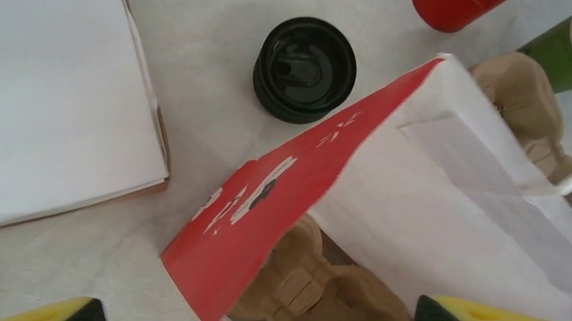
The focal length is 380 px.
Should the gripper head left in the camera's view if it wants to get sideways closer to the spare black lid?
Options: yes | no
no
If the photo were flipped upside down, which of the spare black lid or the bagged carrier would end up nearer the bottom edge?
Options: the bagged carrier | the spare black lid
the spare black lid
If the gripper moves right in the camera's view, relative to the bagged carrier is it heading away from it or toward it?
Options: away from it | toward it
toward it
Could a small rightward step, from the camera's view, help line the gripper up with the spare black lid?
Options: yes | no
yes
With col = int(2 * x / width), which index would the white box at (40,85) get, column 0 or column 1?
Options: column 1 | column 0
column 0
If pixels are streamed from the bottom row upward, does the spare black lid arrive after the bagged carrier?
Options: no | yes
yes
